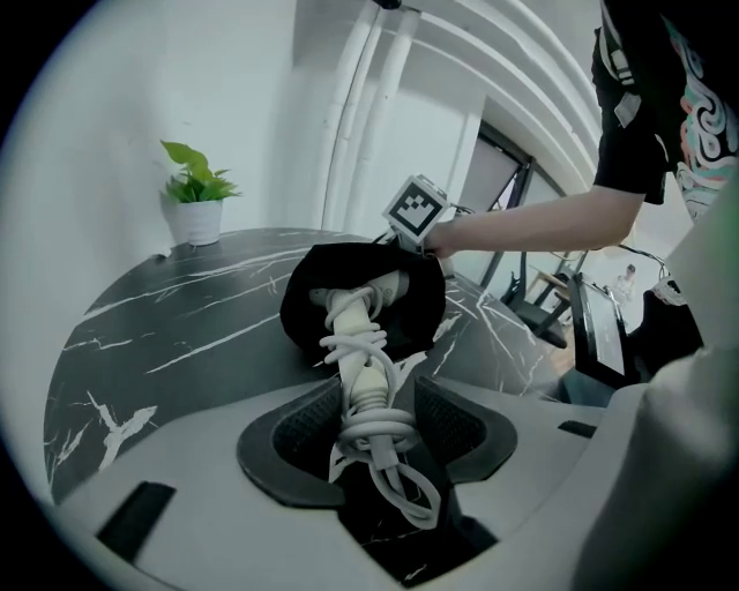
**Question:** Are the camera and the spot at pixel (311, 142) more than 30 centimetres apart?
**Answer:** yes

**Question:** How far away from the viewer does the spot at pixel (524, 366) sit?
**Answer:** ~19.2 centimetres

**Question:** Estimate the true distance between the spot at pixel (465, 311) and the spot at pixel (504, 337).
**Answer:** ~8.0 centimetres

**Question:** Who's closer to the camera, the spot at pixel (504, 337) or the spot at pixel (465, 311)?
**Answer:** the spot at pixel (504, 337)

**Question:** Estimate the distance between the camera and the spot at pixel (448, 274).
**Answer:** ~27.1 centimetres

